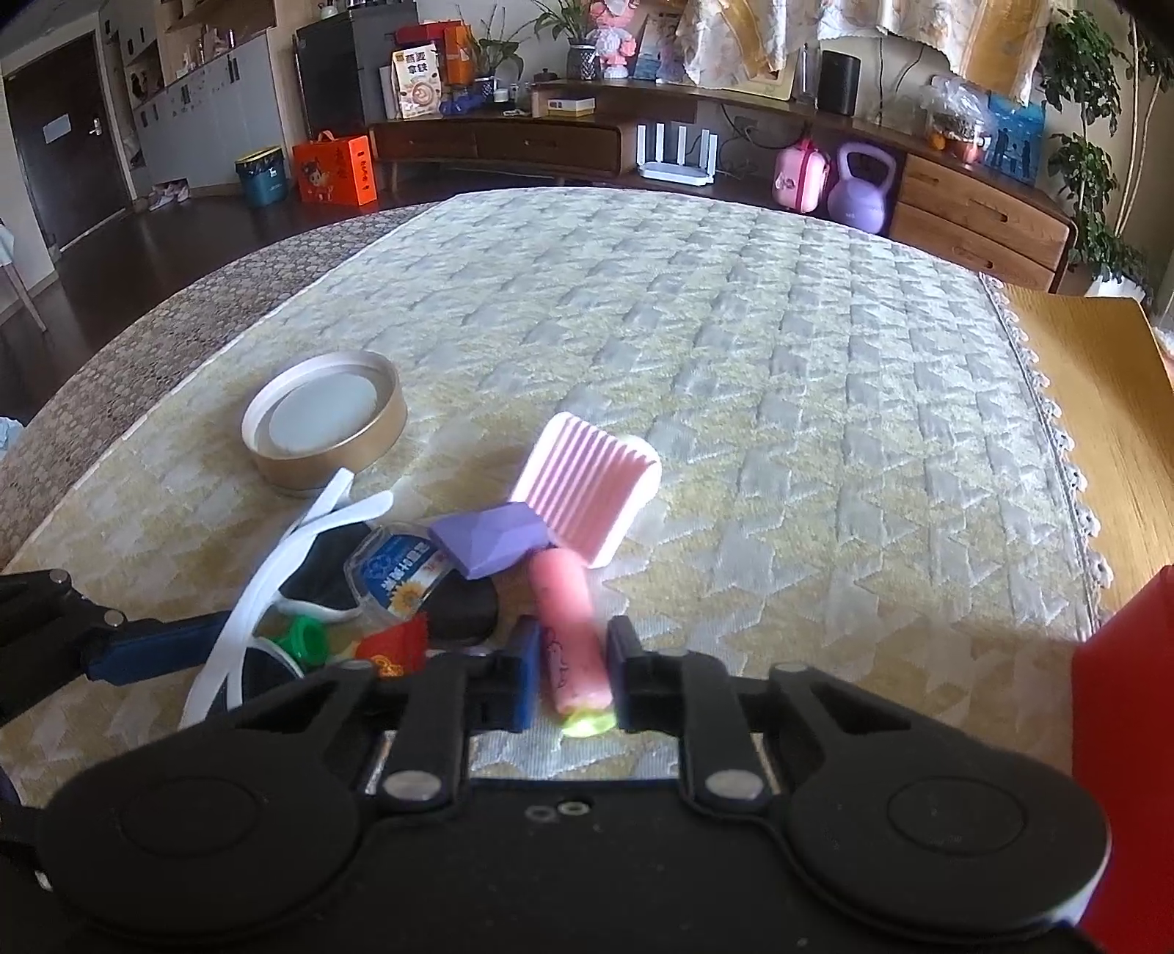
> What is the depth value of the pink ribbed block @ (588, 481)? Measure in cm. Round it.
Approximately 18 centimetres.
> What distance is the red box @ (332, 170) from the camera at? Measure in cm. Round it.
It's roughly 186 centimetres from the lens.
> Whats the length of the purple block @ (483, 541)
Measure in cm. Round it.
Estimated 3 centimetres.
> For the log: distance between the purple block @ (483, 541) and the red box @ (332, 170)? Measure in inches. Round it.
About 96 inches, straight-line.
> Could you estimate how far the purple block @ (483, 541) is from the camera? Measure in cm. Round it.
Depth: 17 centimetres.
